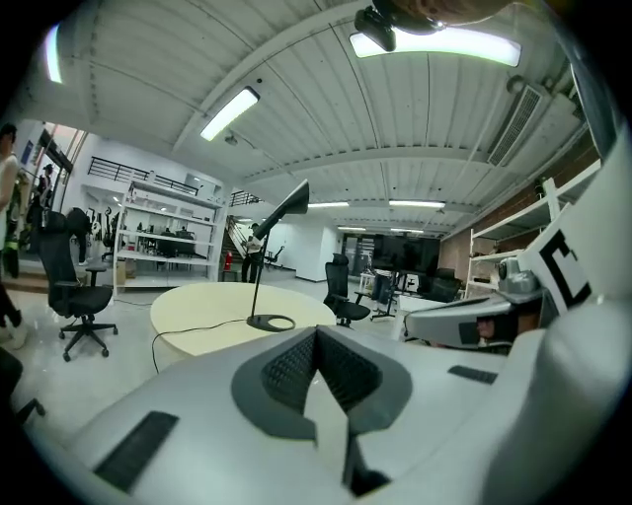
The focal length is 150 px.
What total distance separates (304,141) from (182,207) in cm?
771.4

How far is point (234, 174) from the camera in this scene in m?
3.317

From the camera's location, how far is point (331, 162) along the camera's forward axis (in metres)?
2.382

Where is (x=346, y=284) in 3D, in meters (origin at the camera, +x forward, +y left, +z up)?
(2.242, -0.469, -0.504)

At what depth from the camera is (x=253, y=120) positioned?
167.3cm

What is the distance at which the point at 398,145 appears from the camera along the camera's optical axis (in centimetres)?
180.4

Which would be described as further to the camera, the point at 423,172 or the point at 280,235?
the point at 280,235

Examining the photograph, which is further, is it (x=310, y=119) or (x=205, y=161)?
(x=205, y=161)

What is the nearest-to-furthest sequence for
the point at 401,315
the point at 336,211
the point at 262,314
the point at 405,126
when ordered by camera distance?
the point at 262,314 < the point at 401,315 < the point at 405,126 < the point at 336,211

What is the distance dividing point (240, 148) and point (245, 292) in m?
2.801

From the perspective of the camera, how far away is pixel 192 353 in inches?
12.30

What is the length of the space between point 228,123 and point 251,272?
3.186 metres

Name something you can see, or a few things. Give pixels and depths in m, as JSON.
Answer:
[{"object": "lamp", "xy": [285, 207], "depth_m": 0.595}]

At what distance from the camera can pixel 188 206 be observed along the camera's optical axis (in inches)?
243.78

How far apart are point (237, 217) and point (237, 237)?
36.98 inches

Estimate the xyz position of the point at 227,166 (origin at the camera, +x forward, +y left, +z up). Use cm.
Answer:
(302.3, 212.9, 208.4)

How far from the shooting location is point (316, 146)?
2.217 m

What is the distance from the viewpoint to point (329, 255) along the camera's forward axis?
19.059 ft
